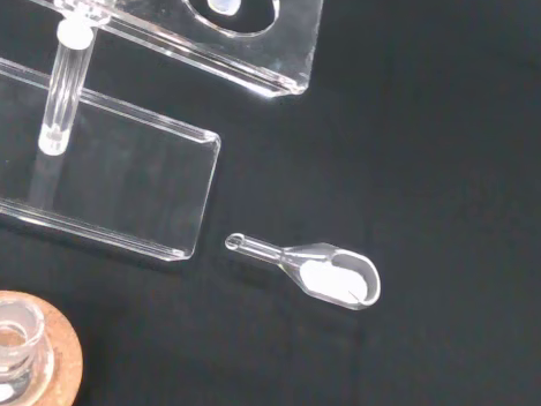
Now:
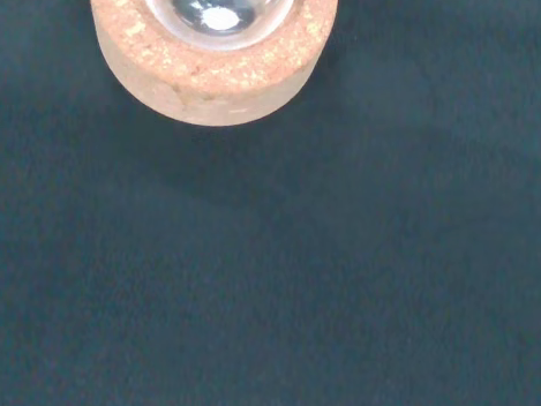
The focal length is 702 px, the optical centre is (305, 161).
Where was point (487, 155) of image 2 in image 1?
out of view
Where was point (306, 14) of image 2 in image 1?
[57, 390]
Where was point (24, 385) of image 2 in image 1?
out of view
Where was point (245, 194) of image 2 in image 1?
out of view
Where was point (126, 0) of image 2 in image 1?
out of view
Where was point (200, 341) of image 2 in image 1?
out of view
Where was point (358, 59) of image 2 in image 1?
[102, 401]
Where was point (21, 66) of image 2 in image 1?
out of view
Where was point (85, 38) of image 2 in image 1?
out of view
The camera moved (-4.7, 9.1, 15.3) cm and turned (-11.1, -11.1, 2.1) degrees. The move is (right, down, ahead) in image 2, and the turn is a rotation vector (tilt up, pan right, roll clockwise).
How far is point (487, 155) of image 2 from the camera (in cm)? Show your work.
Match in image 1: out of view, so can't triangulate
Depth ≈ 25.6 cm
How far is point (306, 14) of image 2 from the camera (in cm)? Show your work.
Match in image 1: (57, 390)
Lens distortion: small
Without the rotation = (57, 390) rotated by (11.1, 11.1, -2.1) degrees = (215, 245)
Shift in y = 245 - 14 = 231 px
Pixels from centre = 245 - 161 = 84 px
Depth = (focal length * move down - pixels from centre * move ahead) / shift = (702 * 9.1 - 84 * 15.3) / 231 = (6388.2 - 1285.2) / 231 = 5103 / 231 = 22.1 cm
